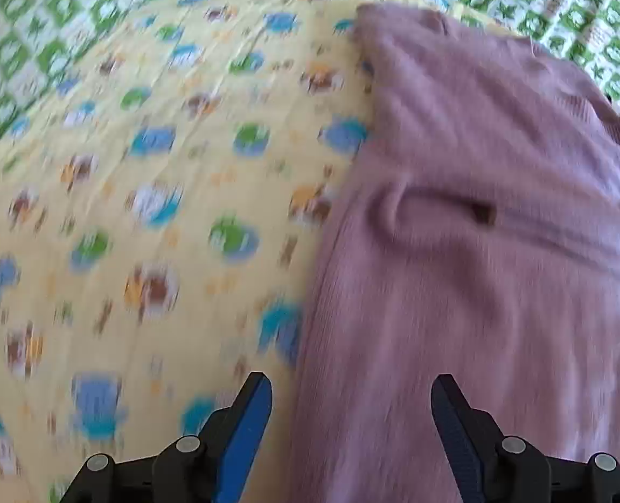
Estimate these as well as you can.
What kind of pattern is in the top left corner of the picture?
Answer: It is a green and white checked pattern with small figures in it.
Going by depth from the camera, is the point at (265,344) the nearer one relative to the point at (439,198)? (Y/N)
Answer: Y
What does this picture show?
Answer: A mauve knitted garment lies on a pale yellow cloth printed with colorful cartoon animals, with two dark gripper fingers at the bottom edge.
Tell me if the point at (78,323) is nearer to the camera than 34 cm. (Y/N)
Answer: Y
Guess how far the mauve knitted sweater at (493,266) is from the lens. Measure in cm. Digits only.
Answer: 17.3
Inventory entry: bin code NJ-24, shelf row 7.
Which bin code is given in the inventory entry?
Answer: NJ-24
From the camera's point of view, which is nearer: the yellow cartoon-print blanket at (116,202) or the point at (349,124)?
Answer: yellow cartoon-print blanket at (116,202)
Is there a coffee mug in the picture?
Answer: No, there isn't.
